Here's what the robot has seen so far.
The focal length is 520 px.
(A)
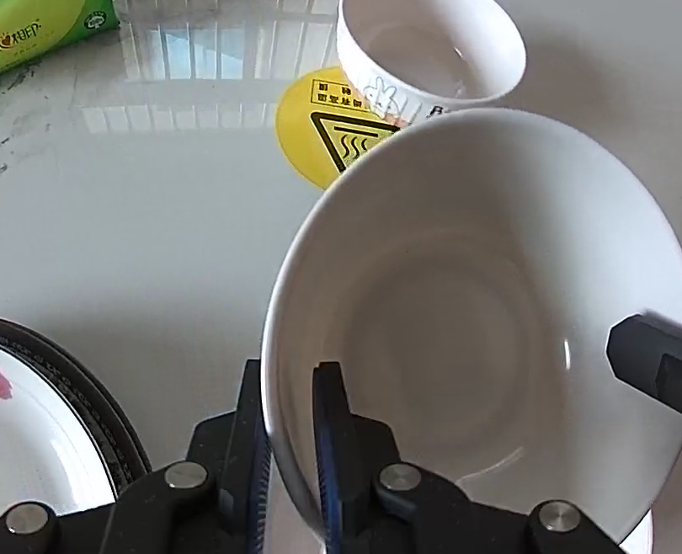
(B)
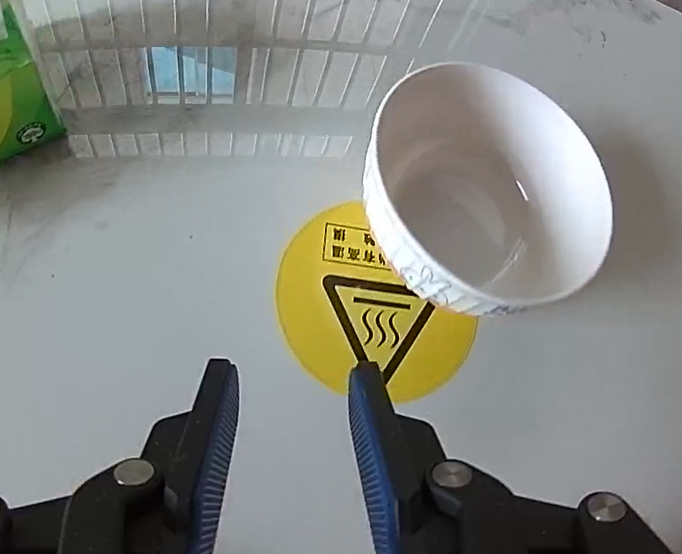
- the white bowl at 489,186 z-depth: 10.3 in
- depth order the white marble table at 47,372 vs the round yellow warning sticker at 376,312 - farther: the round yellow warning sticker
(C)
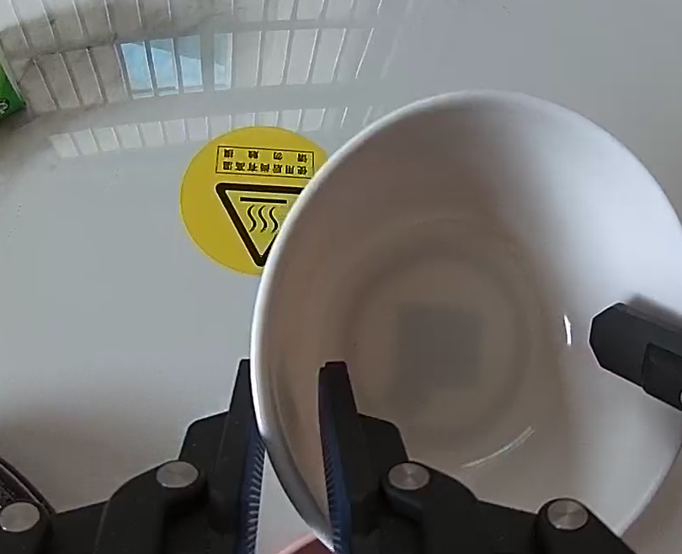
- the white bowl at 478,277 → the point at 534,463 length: 2.5 in
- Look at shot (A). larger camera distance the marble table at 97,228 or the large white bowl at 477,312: the marble table
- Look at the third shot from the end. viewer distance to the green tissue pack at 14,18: 9.2 in
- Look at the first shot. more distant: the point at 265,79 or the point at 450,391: the point at 265,79
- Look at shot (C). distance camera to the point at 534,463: 6.0 in
